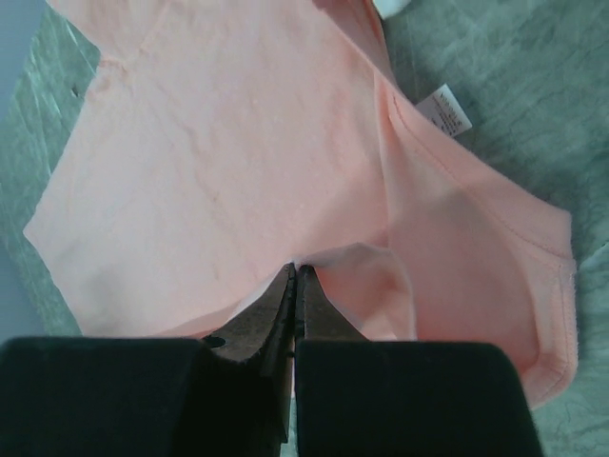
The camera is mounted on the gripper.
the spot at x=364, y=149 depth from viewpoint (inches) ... 8.8
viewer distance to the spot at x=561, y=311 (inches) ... 7.1
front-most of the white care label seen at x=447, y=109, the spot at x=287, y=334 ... spot at x=287, y=334
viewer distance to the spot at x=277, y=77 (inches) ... 9.6
